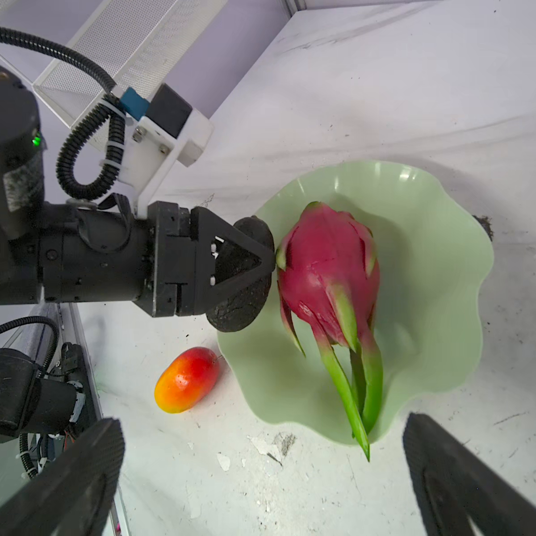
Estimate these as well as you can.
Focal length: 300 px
Are the gripper's fingertips right or left of the dragon fruit at pixel (x=328, y=276) from this viewpoint?
Left.
Which way — right or left — should the gripper move to line up with the pale green fruit bowl at pixel (x=436, y=255)?
Right.
